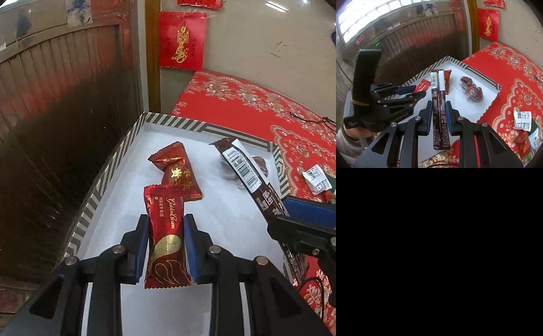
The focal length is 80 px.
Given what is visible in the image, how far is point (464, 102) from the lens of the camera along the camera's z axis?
202 mm

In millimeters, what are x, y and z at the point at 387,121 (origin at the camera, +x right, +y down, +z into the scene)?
(-65, 47, 78)

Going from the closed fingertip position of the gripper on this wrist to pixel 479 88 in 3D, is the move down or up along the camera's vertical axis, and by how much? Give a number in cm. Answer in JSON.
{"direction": "up", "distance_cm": 2.6}

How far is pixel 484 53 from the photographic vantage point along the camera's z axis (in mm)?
325

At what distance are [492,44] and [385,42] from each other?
1.959 ft

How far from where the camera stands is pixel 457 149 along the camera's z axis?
0.436ft

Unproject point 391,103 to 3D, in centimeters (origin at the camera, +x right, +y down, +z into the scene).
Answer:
(-7.7, 3.1, 11.0)

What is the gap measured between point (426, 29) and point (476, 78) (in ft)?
1.123

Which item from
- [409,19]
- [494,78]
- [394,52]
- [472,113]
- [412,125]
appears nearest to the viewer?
[412,125]

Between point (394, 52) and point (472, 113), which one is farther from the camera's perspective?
point (394, 52)

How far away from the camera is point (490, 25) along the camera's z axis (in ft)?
1.176

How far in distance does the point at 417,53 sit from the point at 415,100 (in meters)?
0.322

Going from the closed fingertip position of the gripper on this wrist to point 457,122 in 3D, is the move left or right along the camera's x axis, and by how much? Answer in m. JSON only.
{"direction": "right", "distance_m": 0.018}

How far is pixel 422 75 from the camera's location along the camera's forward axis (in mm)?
278

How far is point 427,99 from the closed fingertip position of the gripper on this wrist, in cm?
11.0

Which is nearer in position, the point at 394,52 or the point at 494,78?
the point at 494,78

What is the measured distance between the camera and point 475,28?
0.456 meters

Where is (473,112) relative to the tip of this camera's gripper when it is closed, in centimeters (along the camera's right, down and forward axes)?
(8.7, 3.4, 4.9)

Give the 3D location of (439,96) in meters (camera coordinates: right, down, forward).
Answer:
(0.001, 0.019, 0.126)

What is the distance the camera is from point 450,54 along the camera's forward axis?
54.0cm

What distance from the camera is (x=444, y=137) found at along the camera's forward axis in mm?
94

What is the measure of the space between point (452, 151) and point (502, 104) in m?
0.182

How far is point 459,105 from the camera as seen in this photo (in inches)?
7.85

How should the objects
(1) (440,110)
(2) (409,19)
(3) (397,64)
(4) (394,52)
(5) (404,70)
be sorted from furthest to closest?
(5) (404,70) > (3) (397,64) > (4) (394,52) > (2) (409,19) > (1) (440,110)

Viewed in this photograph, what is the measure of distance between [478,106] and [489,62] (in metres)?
0.207

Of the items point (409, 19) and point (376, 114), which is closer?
point (376, 114)

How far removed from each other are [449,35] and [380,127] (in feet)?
1.778
